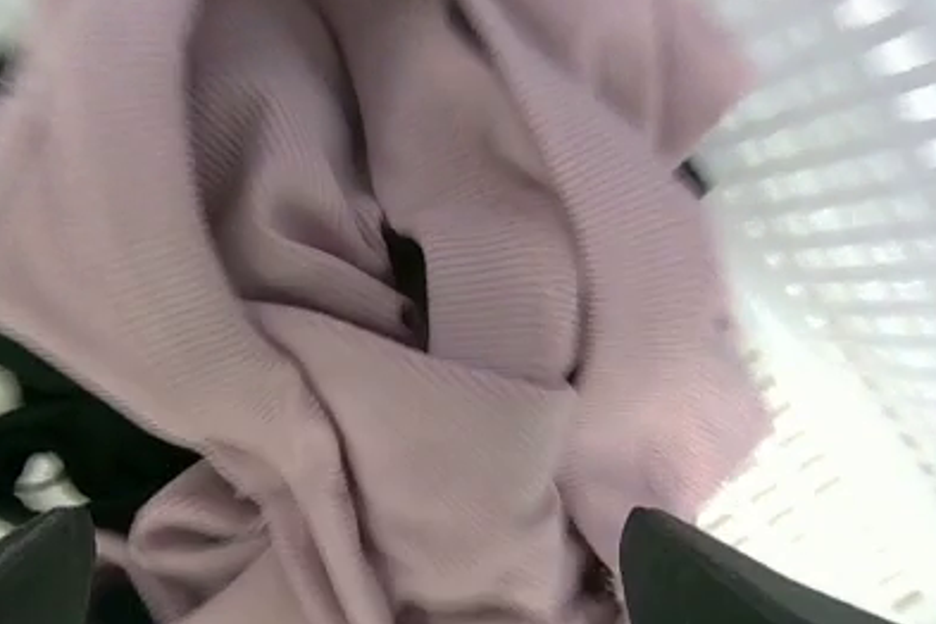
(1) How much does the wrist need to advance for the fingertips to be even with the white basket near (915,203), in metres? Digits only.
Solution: 0.080
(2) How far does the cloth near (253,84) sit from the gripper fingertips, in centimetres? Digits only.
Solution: 8.0
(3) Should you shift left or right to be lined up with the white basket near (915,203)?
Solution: right
